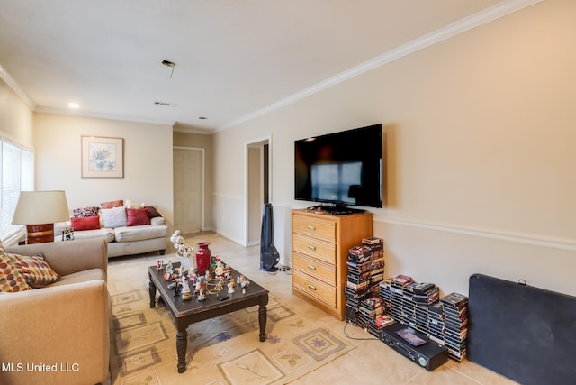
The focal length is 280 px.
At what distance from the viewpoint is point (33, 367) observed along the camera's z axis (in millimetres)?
1460

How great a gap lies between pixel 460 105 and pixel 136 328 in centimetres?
329

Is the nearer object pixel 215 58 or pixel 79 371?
pixel 79 371

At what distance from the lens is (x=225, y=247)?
17.3 ft

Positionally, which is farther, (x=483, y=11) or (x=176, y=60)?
(x=176, y=60)

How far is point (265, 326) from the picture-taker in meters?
2.35

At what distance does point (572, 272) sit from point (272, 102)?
3.69m

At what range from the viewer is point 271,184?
4.44 m

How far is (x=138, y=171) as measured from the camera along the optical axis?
5.39m

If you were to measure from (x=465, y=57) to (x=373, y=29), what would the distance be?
74 centimetres

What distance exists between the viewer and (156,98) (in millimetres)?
4039

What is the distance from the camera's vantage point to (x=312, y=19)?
2.06m

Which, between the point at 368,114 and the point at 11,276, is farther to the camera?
the point at 368,114

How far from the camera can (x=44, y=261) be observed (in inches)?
93.7

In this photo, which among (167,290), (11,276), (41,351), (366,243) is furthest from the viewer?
(366,243)

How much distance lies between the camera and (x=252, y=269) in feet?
13.4

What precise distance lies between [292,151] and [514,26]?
259cm

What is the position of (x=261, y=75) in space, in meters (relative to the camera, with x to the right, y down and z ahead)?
(-0.30, -1.33, 3.13)

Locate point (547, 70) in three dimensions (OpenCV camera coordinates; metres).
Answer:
(1.67, -0.78, 1.78)

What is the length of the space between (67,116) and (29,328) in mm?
4602

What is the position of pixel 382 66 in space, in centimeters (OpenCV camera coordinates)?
(92, -124, 271)

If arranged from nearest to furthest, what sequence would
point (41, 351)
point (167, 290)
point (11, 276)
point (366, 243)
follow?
point (41, 351)
point (11, 276)
point (167, 290)
point (366, 243)

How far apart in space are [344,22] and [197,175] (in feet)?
17.5
